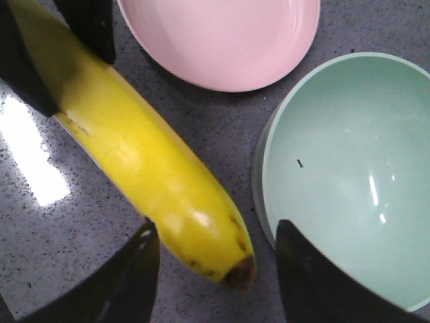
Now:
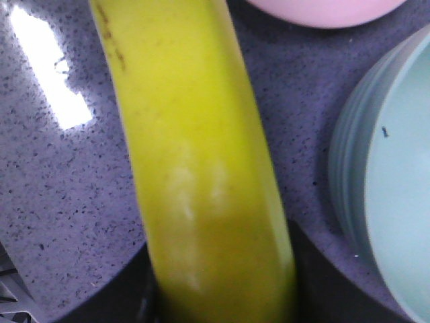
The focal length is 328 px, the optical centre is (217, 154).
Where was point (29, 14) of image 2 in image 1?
[20, 101]
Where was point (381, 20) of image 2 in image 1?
[285, 83]
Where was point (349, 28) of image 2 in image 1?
[262, 90]
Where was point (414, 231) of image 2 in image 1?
[336, 239]
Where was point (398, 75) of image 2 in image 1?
[276, 120]
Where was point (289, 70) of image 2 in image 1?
[221, 124]
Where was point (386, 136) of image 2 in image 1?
[302, 166]
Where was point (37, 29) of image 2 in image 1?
[24, 111]
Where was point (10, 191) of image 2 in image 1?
[2, 239]
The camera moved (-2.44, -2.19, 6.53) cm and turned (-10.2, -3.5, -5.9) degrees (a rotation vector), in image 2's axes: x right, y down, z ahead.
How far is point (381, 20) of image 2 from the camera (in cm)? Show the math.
In image 1: (285, 83)
Lens distortion: small
With the camera's turn undone = (285, 83) rotated by (10.2, 3.5, 5.9) degrees = (321, 26)
Shift in x = 321 − 381 = -60 px
Pixels from centre = 321 − 217 = 104 px
Depth = (focal length × move right − pixels from centre × move ahead) / shift = (328 × (-2.44) − 104 × 6.53) / (-60) = (-800.32 − 679.12) / (-60) = -1479.44 / (-60) = 24.7 cm
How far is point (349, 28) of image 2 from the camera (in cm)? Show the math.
In image 1: (262, 90)
Lens distortion: small
With the camera's turn undone = (262, 90) rotated by (10.2, 3.5, 5.9) degrees = (295, 32)
Shift in x = 295 − 349 = -54 px
Pixels from centre = 295 − 217 = 78 px
Depth = (focal length × move right − pixels from centre × move ahead) / shift = (328 × (-2.44) − 78 × 6.53) / (-54) = (-800.32 − 509.34) / (-54) = -1309.66 / (-54) = 24.3 cm
